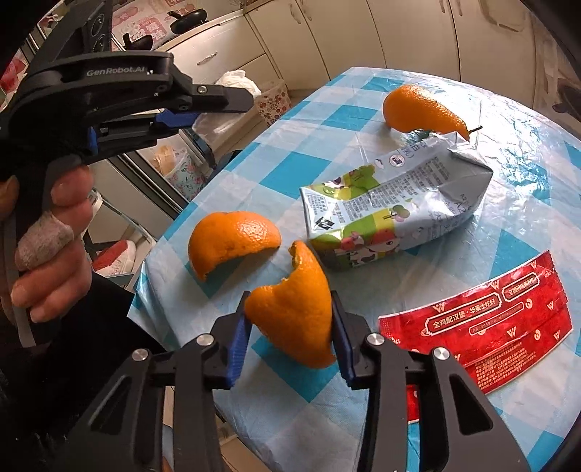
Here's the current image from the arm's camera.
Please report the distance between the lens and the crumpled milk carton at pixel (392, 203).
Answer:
118 millimetres
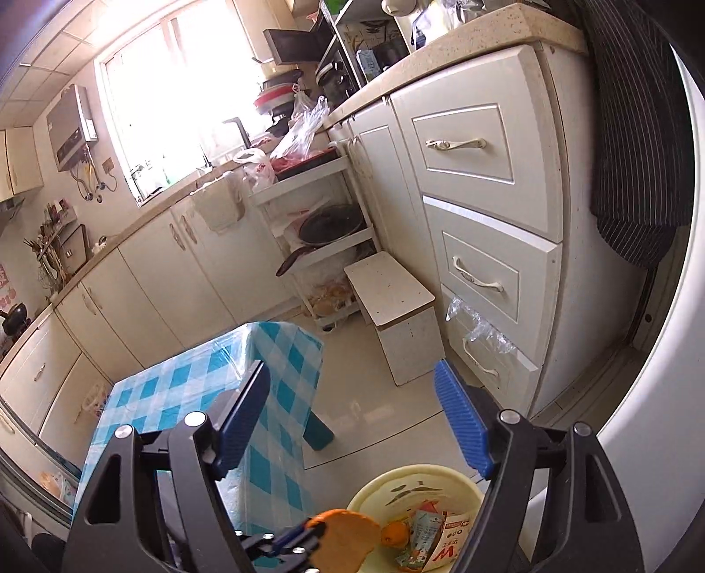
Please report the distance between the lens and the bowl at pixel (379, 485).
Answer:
351 millimetres
